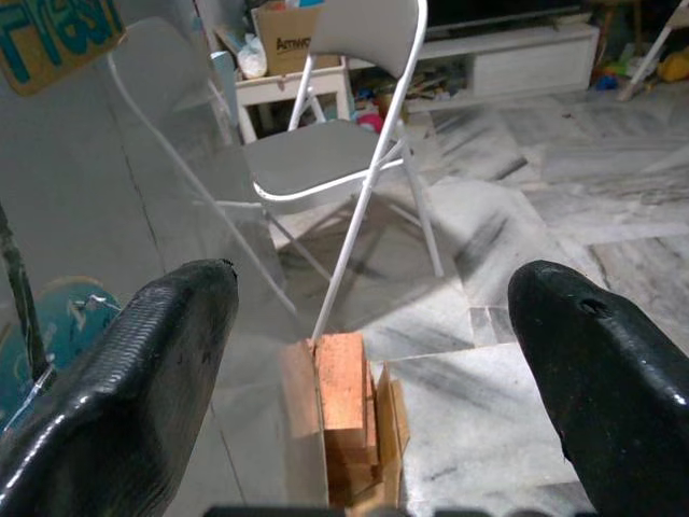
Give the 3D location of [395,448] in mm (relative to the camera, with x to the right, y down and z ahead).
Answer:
(86, 353, 802)

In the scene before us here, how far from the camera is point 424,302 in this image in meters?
1.149

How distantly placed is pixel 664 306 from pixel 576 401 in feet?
3.914

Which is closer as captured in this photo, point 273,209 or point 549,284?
point 549,284

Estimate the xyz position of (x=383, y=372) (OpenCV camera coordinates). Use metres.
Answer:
(0.075, 0.249, 0.939)

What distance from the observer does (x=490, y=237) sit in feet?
4.338

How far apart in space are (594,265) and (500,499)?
691 mm

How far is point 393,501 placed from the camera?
2.431 ft

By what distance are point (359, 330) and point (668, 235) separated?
91.5 cm

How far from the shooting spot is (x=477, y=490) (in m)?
0.784

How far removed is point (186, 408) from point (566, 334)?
0.220 feet

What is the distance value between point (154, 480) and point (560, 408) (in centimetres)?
7.1

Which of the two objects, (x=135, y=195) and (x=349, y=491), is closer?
(x=135, y=195)

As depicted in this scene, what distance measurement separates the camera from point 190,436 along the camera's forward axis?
7.6cm

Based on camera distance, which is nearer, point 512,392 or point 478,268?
point 512,392

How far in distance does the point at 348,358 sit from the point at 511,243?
71.4 centimetres

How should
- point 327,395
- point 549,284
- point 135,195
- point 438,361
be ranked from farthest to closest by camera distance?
point 438,361, point 327,395, point 135,195, point 549,284

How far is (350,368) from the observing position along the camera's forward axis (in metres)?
0.787

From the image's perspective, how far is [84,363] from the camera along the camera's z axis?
0.061 m

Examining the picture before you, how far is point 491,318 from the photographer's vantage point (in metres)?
1.076

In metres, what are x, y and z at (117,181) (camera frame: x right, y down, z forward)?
(-0.118, -0.038, 0.224)

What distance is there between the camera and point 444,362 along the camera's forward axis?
3.260 ft

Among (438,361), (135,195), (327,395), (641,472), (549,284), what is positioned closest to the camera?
(641,472)
